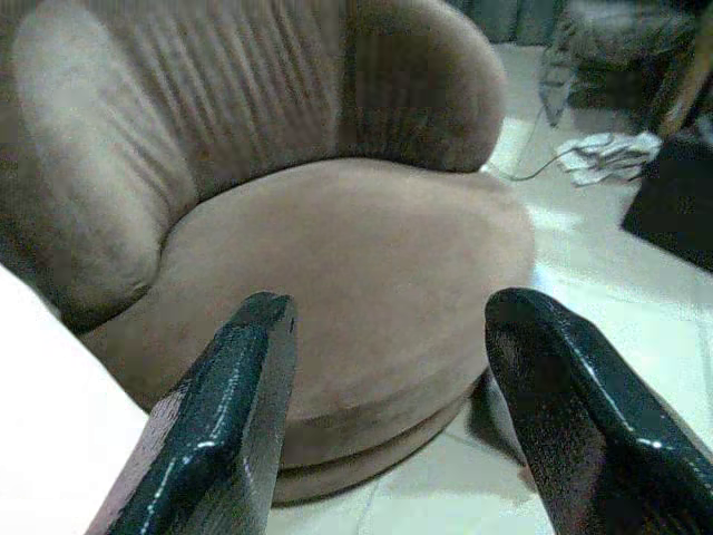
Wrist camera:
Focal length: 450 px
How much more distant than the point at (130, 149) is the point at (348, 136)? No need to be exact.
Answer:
28cm
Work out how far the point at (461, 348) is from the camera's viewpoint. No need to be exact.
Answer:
63cm
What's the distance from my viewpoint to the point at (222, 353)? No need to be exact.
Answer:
7cm
